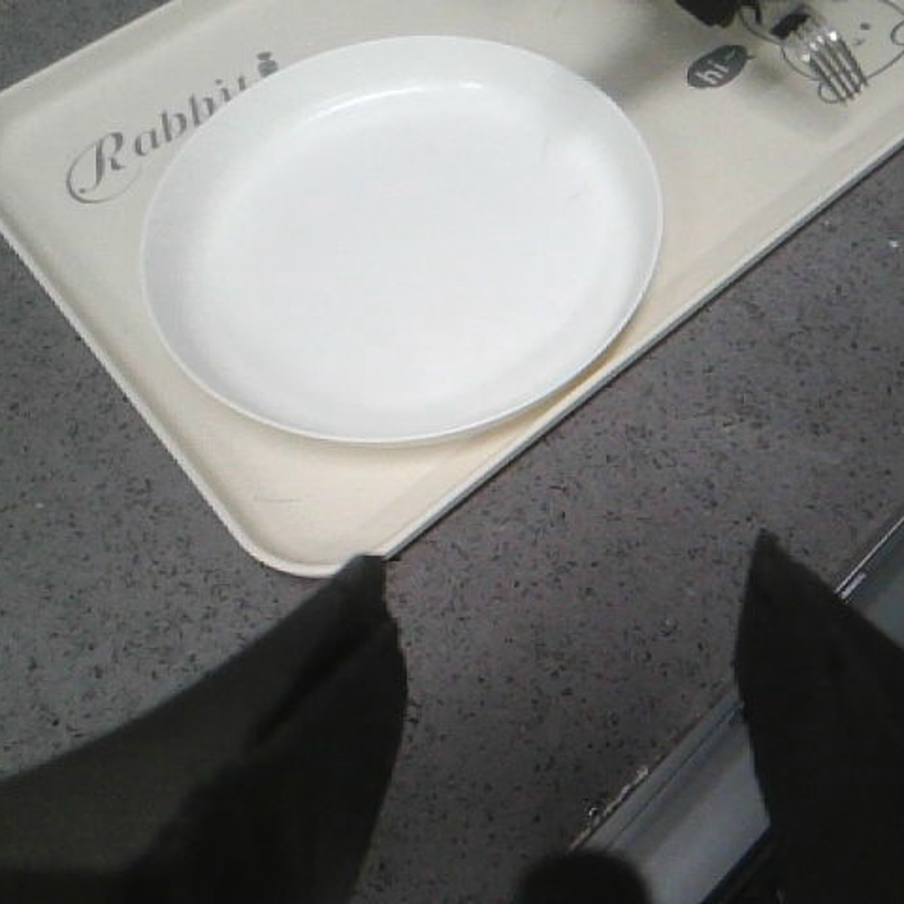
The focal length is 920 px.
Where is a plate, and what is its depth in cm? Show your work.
Location: (402, 240)
Edge pixels: (144, 239), (660, 239)
Span in the image = 660 - 144 = 516 px
Real span ≈ 18.4 cm
Depth = focal length · real span / span in the image = 920 · 18.4 / 516 = 32.8 cm
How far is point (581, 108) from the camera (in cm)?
36.1
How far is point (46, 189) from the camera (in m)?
0.371
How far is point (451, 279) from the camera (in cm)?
33.8
